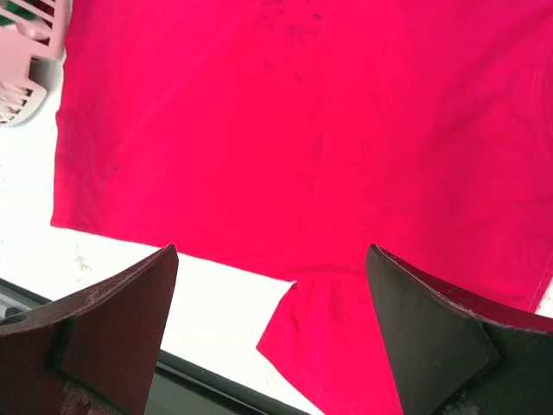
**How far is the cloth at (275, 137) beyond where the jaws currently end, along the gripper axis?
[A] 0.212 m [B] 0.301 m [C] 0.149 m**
A

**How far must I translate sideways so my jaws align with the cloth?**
0.004 m to the right

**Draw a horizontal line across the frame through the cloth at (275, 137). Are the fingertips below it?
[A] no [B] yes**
B

